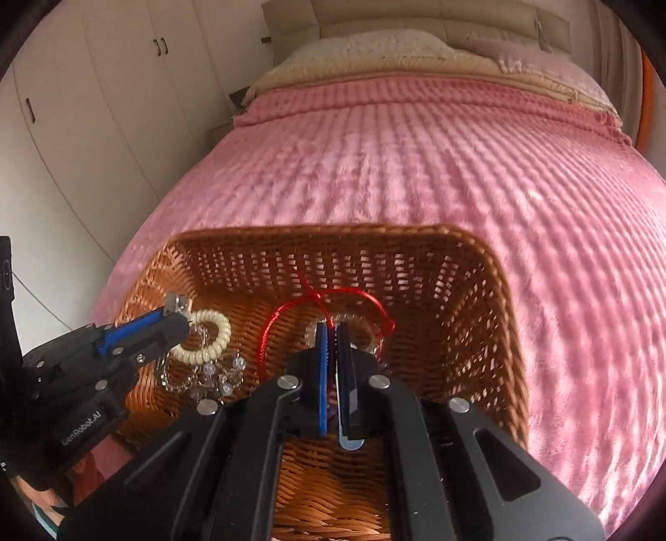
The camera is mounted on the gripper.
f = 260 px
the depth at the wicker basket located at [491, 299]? 12.3 centimeters from the camera.
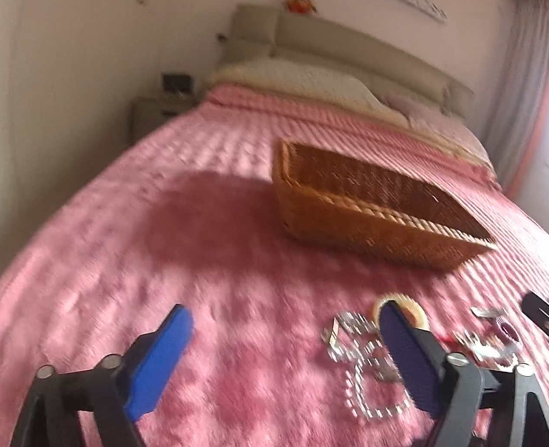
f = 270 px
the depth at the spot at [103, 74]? 97.9 centimeters from the camera.
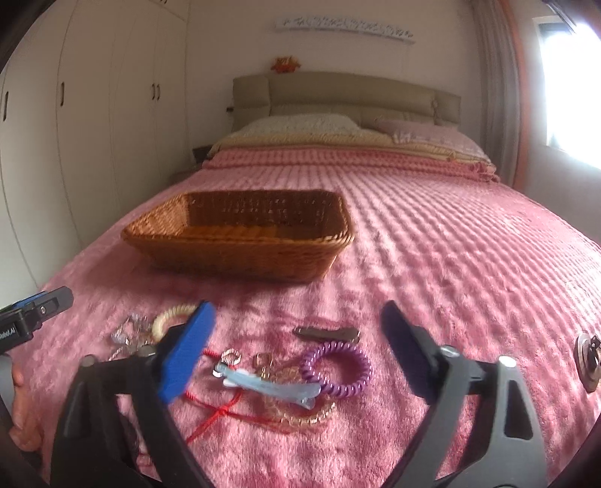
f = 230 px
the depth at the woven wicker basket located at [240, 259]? 22.8 centimeters from the camera.
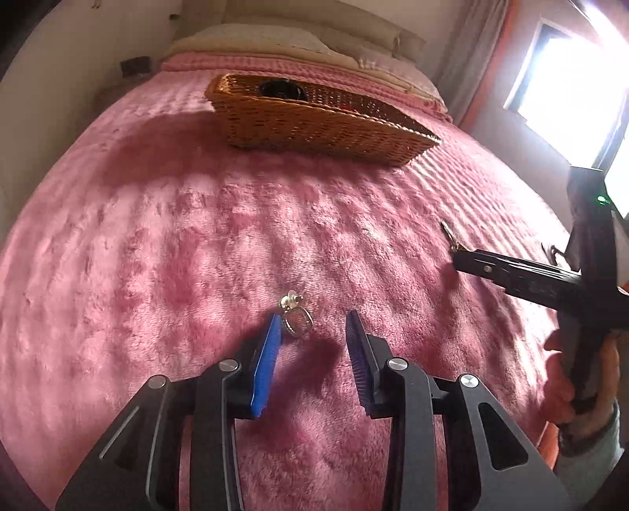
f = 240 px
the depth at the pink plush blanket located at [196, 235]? 14.0 centimeters from the camera.
